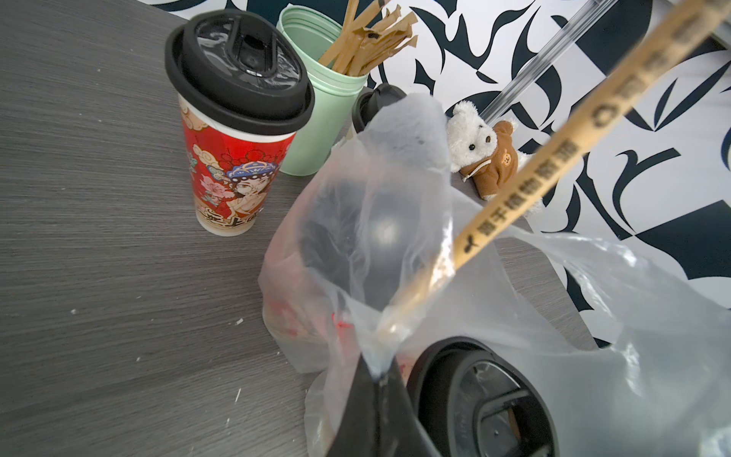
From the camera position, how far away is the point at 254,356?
238 millimetres

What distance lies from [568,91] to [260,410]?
89.5 centimetres

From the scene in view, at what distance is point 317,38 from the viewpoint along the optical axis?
1.013 ft

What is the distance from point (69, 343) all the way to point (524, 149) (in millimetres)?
933

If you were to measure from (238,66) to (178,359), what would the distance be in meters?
0.217

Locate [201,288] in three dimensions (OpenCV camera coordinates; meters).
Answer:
(-0.163, 0.061, 0.242)

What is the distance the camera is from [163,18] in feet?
1.253

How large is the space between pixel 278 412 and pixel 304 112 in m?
0.239

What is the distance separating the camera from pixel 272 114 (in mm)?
159

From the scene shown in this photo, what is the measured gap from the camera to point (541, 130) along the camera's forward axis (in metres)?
0.727

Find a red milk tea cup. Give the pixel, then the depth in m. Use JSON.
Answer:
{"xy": [233, 158], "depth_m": 0.177}

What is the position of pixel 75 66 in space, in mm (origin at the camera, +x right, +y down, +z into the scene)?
(-327, -157, 281)

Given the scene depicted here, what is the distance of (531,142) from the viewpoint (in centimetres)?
75.1

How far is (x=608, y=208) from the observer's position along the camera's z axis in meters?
0.605

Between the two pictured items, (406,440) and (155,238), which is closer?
(406,440)

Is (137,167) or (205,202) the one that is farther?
(137,167)

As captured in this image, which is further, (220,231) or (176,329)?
(220,231)

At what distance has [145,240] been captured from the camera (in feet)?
0.777
